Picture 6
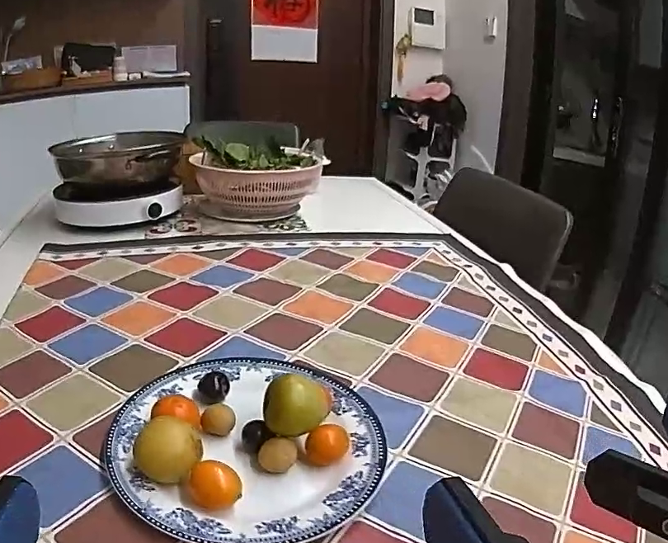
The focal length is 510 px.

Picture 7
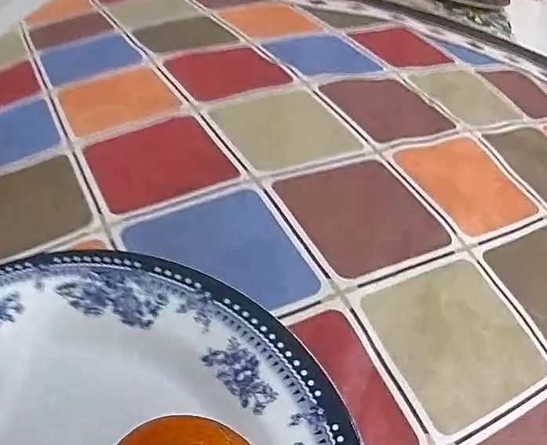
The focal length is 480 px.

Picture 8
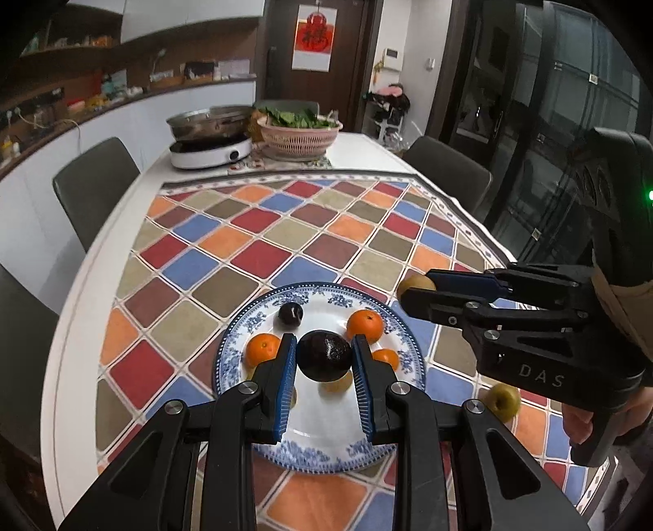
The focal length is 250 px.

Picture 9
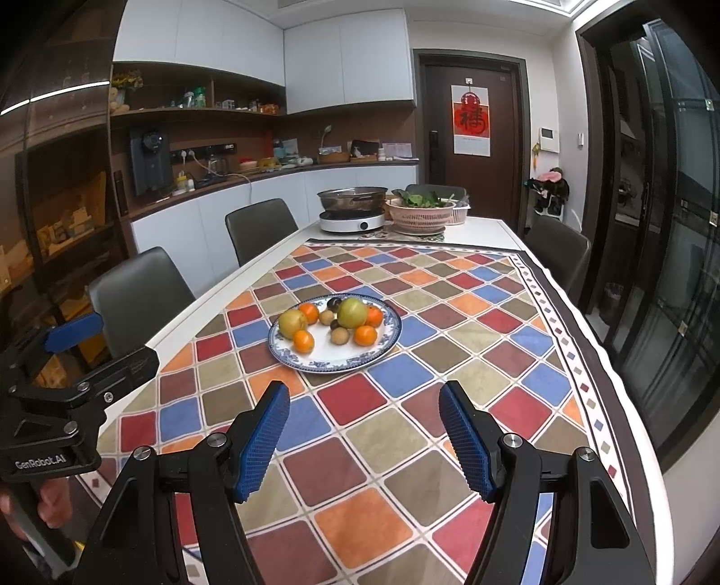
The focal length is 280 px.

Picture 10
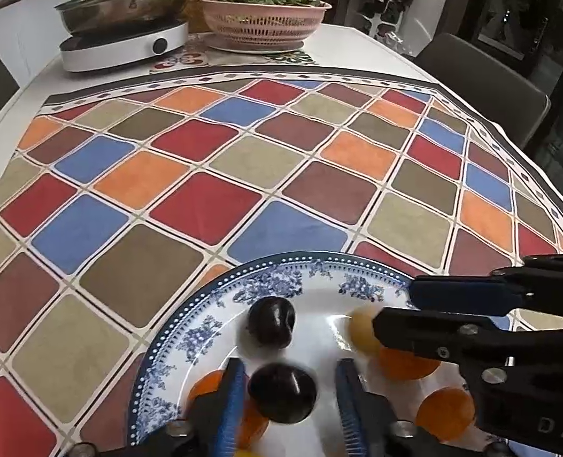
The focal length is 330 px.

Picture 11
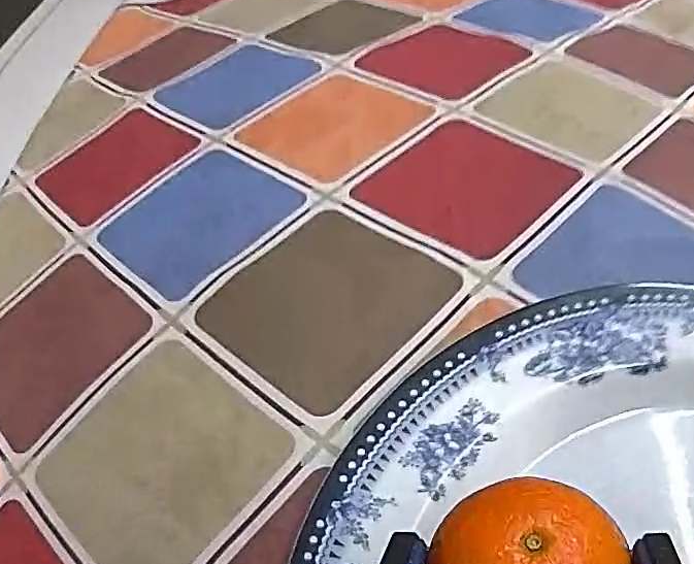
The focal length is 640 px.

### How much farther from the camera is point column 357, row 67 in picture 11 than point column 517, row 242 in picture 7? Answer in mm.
83 millimetres

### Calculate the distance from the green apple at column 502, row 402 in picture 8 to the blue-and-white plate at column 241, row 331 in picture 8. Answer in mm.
297 millimetres

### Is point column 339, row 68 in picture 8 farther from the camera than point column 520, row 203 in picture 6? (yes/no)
Yes

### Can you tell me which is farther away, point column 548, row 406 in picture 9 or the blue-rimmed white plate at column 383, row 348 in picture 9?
The blue-rimmed white plate at column 383, row 348 in picture 9

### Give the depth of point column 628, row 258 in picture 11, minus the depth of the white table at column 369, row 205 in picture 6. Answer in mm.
-907 millimetres

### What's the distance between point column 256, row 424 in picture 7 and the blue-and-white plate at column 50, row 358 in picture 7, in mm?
82 millimetres

